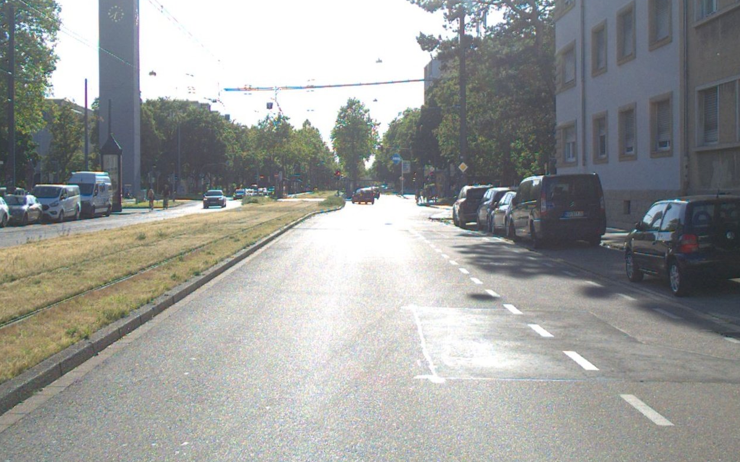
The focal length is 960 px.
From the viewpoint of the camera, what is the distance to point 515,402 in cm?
726

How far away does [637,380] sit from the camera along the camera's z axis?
825 centimetres

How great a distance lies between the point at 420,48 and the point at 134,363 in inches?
1945

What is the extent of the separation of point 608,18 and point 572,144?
779 cm

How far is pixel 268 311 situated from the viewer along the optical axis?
1252cm

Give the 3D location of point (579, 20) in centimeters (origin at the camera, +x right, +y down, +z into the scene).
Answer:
(845, -806, 3806)

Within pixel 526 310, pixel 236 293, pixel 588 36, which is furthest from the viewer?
pixel 588 36

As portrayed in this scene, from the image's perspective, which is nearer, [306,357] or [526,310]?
[306,357]

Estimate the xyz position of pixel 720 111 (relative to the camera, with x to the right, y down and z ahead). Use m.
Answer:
(8.79, -2.86, 23.78)

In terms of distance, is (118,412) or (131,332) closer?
(118,412)

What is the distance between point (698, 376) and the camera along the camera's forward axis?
334 inches

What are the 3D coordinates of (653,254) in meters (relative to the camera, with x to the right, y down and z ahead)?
(4.75, 0.38, 16.00)

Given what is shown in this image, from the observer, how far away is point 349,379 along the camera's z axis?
8009 mm

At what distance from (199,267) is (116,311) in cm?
631

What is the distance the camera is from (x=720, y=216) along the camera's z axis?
14781 millimetres

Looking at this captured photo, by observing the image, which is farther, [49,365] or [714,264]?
[714,264]

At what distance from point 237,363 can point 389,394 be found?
182 centimetres

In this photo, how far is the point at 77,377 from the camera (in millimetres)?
8048

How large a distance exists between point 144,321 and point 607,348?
514 cm

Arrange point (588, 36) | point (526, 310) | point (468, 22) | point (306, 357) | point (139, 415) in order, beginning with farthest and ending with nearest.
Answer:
point (468, 22), point (588, 36), point (526, 310), point (306, 357), point (139, 415)

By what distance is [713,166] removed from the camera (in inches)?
958

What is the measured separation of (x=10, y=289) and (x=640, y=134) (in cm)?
2222

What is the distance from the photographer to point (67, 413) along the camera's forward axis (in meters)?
6.71
